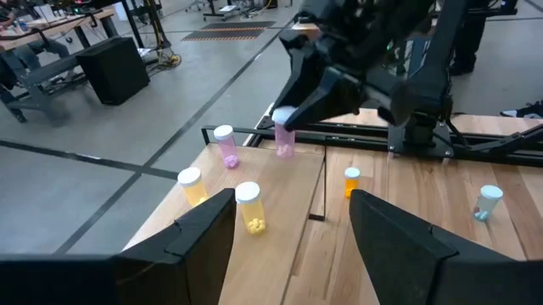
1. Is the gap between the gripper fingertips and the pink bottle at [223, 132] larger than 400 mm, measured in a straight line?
No
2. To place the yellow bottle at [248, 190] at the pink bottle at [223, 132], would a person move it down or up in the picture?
Up
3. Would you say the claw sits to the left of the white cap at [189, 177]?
No
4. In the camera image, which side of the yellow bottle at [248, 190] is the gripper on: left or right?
Right
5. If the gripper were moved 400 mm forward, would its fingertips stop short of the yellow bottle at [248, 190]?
No
